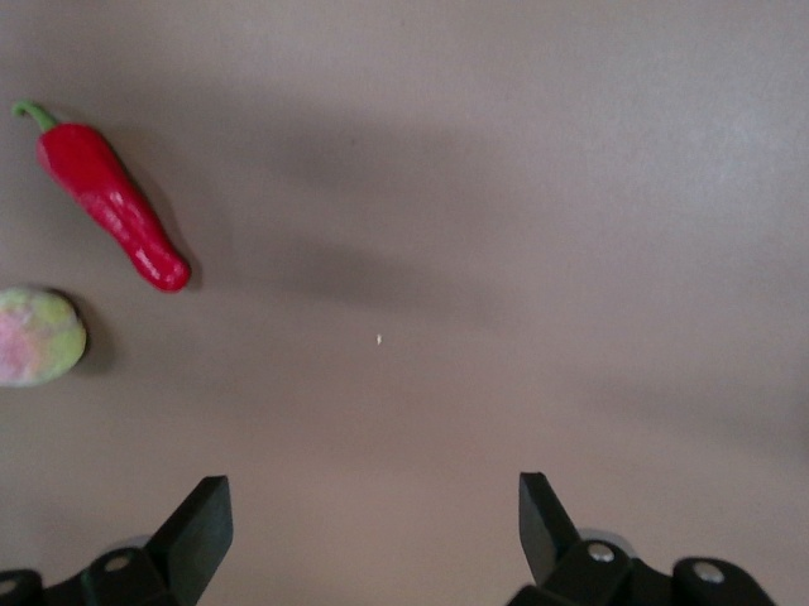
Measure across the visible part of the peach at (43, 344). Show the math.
Physical span ≈ 7.4 cm
Edges: (43, 289), (43, 383)
Span in pixels = 383 − 289 = 94 px
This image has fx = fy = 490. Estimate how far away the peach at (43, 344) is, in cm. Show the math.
Depth = focal length × physical span ÷ span in pixels = 490 × 7.4 ÷ 94 = 38.6 cm
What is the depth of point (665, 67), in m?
0.276
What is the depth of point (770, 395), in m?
0.324
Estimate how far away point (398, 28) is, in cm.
29.6
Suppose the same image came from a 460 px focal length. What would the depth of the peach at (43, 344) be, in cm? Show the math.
Depth = focal length × physical span ÷ span in pixels = 460 × 7.4 ÷ 94 = 36.2 cm
